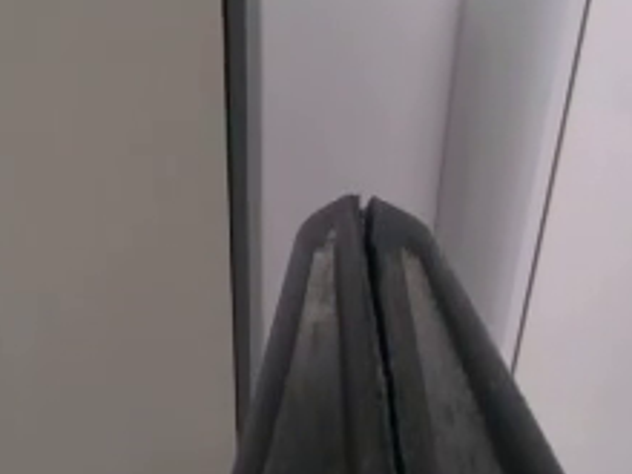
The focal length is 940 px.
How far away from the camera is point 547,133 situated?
535 mm

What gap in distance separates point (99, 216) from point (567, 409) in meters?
0.35

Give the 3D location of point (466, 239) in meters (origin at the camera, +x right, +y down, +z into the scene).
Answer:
(0.113, 0.002, 0.728)

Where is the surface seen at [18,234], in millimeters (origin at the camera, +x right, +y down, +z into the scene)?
(-177, -2, 551)

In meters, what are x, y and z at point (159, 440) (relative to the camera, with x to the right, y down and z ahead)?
(-0.113, 0.145, 0.662)

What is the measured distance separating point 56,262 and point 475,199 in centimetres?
30.5

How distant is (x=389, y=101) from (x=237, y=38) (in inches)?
13.50

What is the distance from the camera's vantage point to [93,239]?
0.56m

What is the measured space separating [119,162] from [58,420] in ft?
0.72

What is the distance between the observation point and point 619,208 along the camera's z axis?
56.1 centimetres

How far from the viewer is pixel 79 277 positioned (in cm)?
57.1

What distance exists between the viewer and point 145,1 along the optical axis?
46.8cm

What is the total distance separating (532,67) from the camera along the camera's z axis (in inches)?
21.78

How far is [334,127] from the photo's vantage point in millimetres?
826

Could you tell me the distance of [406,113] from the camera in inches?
32.19

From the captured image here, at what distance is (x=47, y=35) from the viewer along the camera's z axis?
1.572ft
